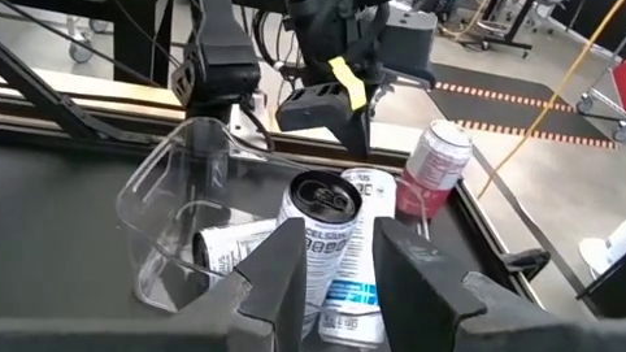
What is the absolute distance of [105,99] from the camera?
1.890 feet

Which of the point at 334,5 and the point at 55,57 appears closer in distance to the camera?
the point at 334,5

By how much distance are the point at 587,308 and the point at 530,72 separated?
301.5 cm

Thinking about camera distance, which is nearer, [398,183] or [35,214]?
[35,214]

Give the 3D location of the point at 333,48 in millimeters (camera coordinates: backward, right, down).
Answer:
(-334, 16, -101)

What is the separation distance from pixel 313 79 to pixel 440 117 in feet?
8.825

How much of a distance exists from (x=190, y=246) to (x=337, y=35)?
0.843 feet

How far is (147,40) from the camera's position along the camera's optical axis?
803 millimetres

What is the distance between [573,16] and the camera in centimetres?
496.4

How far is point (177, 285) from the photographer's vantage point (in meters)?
0.397

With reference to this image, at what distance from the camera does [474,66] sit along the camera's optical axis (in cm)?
390.2

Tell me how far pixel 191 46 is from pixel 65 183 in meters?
0.206

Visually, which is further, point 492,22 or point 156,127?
point 492,22

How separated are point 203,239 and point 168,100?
305 mm

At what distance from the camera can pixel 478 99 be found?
3.297 meters

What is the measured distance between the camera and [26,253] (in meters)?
0.378

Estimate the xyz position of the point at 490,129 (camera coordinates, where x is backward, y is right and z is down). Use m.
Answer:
(-2.936, 1.221, -0.324)

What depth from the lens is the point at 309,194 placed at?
0.288 meters

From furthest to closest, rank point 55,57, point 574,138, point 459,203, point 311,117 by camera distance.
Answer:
point 574,138 > point 55,57 > point 459,203 > point 311,117

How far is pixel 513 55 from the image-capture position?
452.3 centimetres

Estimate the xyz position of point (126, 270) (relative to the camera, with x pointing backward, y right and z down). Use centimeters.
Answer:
(-39.4, -17.7, 9.0)

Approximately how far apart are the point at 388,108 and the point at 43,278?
101.01 inches

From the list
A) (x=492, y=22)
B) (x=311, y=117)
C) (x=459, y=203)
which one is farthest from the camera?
(x=492, y=22)
